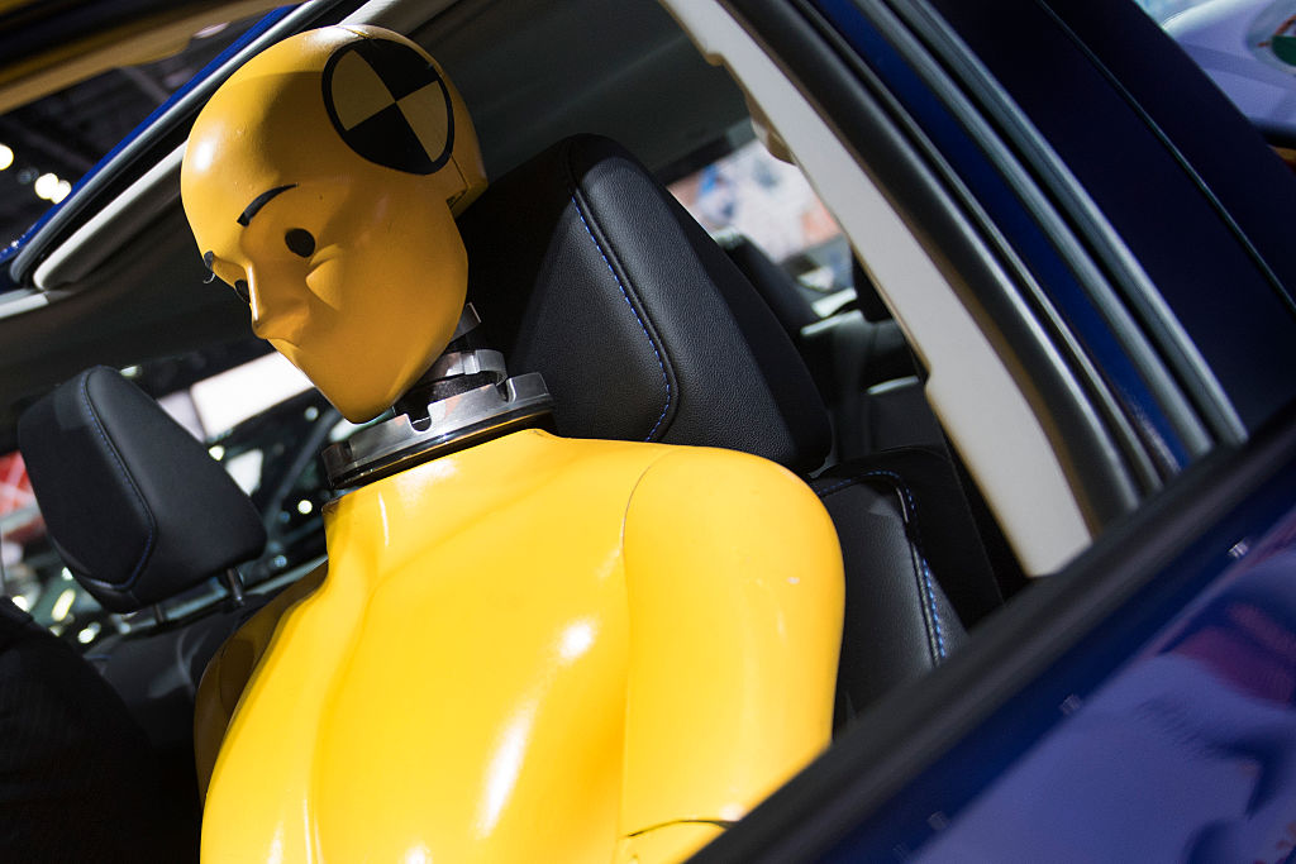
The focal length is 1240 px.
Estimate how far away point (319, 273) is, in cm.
70.2
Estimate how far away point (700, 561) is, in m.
0.604
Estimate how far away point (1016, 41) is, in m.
0.549
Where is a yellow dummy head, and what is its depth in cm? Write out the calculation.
Location: (339, 205)
Endpoints: (309, 34), (375, 415)
Apparent size = sqrt((375 - 309)^2 + (415 - 34)^2) = 387 px
Physical size ≈ 22.0 cm
Depth = focal length * physical size / apparent size = 1240 * 22.0 / 387 = 70.5 cm
